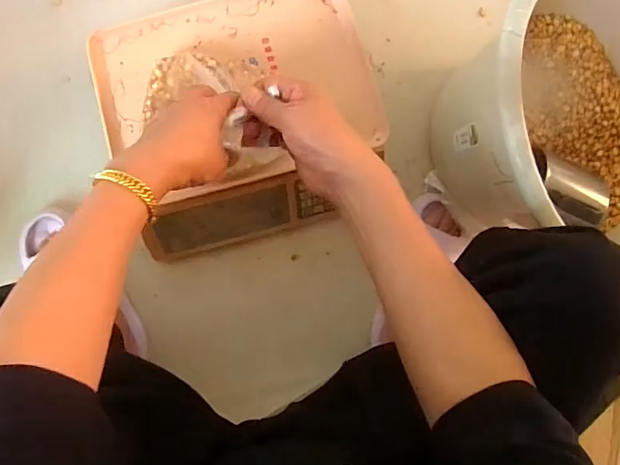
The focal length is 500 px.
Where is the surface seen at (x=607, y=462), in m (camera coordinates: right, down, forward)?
(0.353, 0.262, 0.451)

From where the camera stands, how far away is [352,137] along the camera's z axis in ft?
1.271

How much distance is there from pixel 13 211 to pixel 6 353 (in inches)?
20.89

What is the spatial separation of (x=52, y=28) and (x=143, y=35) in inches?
8.65

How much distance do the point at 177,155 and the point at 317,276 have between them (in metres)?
0.413

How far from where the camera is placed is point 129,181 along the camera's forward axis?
0.297 meters

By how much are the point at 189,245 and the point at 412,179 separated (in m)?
0.337

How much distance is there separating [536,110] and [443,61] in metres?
0.204

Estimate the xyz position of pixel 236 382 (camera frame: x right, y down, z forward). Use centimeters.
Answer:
(-10.3, 22.8, 72.5)

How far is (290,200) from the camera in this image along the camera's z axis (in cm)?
66.1

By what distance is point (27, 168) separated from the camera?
64.7 centimetres

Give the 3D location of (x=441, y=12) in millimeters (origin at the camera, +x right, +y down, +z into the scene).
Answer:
(227, -340, 730)

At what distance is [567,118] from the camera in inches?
23.26

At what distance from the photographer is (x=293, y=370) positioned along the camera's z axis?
28.91 inches

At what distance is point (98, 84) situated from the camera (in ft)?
1.775

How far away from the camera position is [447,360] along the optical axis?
331mm

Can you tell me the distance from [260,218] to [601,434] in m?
0.511

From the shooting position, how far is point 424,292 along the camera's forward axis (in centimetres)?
35.2
